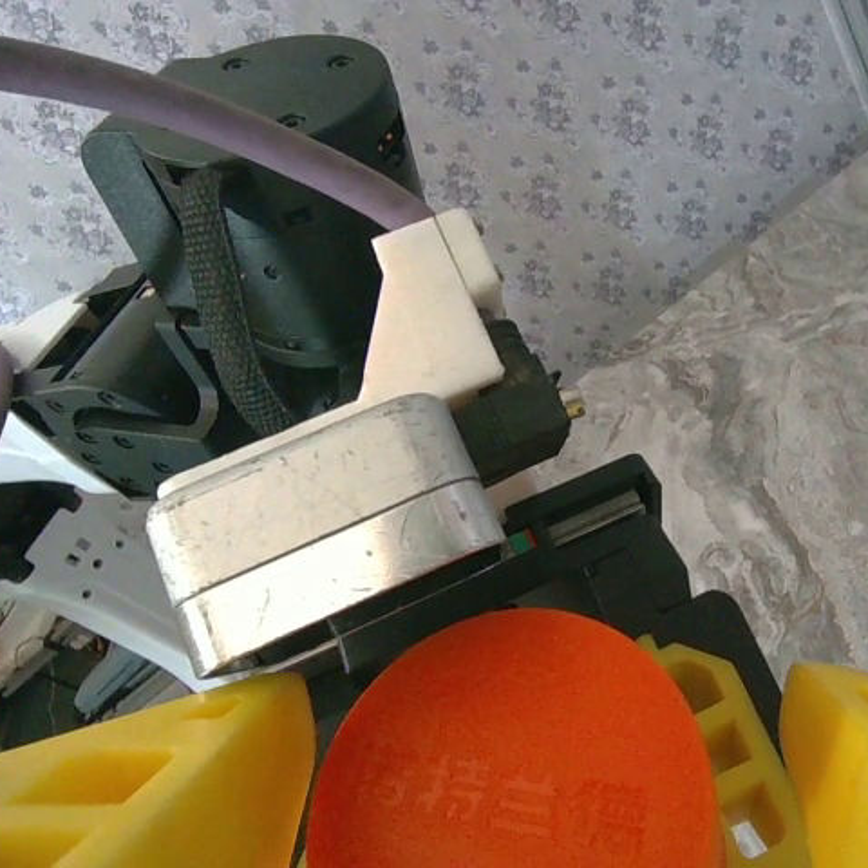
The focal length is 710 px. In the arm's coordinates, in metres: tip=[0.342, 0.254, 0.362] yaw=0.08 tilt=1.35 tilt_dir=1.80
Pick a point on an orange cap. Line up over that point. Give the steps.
Orange cap: pixel (527, 740)
Going straight down, the gripper lands at: (547, 702)
Error right in the picture: about 0.001 m
Error up in the picture: about -0.008 m
Picture right, in the arm's axes = (cos(yaw), sin(yaw)) = (cos(0.08), sin(0.08)) = (0.997, 0.080)
Picture up, in the arm's axes = (-sin(yaw), cos(yaw)) = (-0.080, 0.997)
Move = error right * picture right + error up * picture up = 0.001 * (0.997, 0.080) + (-0.008) * (-0.080, 0.997) = (0.002, -0.008) m
New position = tip + move = (0.342, 0.254) + (0.002, -0.008) = (0.344, 0.246) m
Length of the move = sqrt(0.002^2 + (-0.008)^2) = 0.008 m
Lined up to begin with (within 0.02 m)? 0.008 < 0.02, so yes
